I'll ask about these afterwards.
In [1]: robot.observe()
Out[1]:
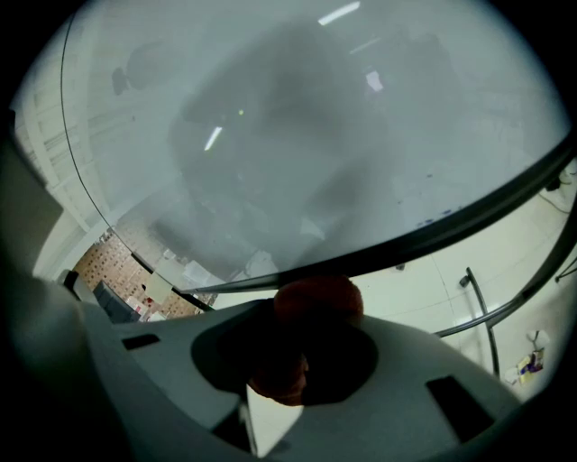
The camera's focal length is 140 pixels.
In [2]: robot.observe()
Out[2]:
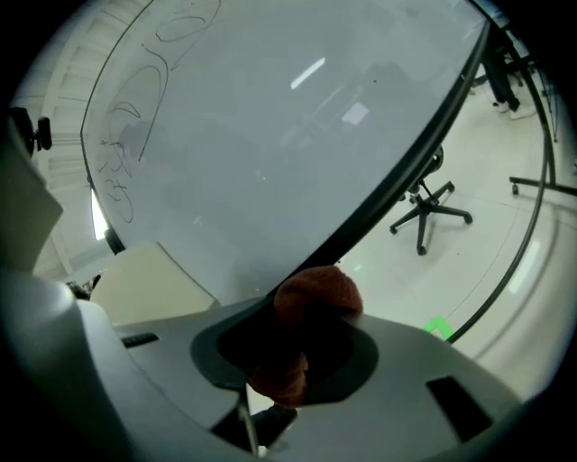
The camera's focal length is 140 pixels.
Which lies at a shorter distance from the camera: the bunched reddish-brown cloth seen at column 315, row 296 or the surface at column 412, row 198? The bunched reddish-brown cloth seen at column 315, row 296.
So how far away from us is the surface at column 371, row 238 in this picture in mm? Approx. 1228 millimetres.
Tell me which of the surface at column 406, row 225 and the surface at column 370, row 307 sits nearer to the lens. The surface at column 370, row 307.
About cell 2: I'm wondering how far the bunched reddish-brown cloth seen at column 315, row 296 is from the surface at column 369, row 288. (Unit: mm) Approx. 1104 millimetres.
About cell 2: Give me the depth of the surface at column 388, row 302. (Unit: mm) Approx. 714 millimetres.
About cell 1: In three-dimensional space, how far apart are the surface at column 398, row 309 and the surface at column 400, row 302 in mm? Approx. 43 millimetres.
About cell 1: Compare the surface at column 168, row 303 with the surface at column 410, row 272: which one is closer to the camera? The surface at column 410, row 272.
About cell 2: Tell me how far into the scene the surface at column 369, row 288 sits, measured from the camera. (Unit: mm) Approx. 912 millimetres.
